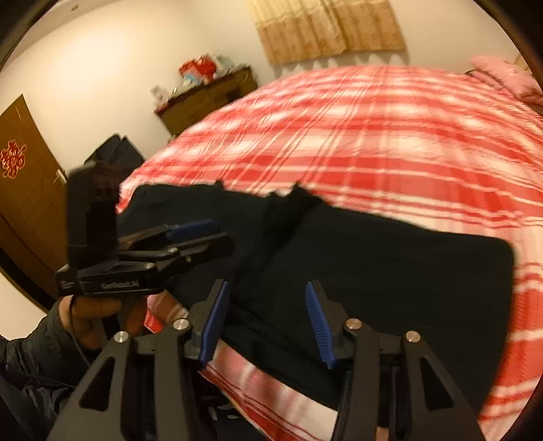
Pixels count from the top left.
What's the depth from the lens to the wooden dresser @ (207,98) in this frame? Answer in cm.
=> 171.2 cm.
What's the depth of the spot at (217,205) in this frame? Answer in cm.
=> 25.3 cm.
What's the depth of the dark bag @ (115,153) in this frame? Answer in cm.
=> 151.4 cm.
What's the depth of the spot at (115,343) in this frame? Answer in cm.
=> 5.8 cm.
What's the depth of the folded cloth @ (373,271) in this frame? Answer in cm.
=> 13.4 cm.
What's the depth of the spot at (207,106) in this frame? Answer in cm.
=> 173.7 cm.
